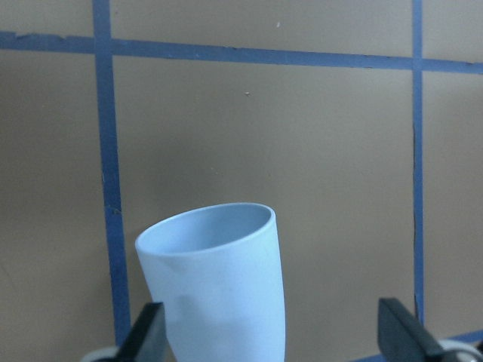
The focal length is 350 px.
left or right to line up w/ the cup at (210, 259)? left
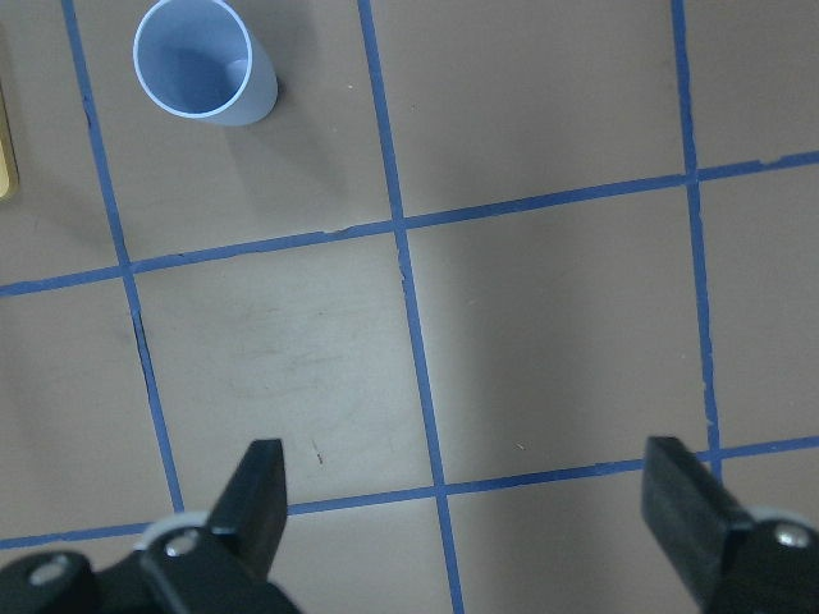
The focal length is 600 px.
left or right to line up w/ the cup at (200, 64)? left
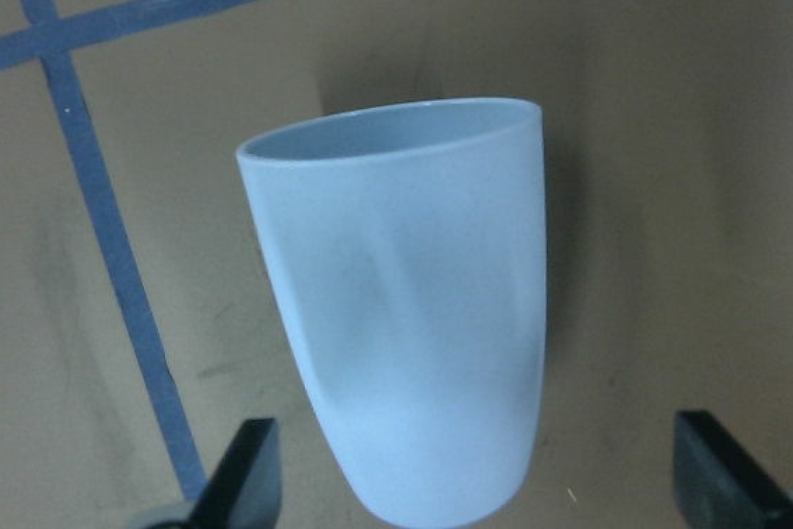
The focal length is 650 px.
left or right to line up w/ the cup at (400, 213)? left
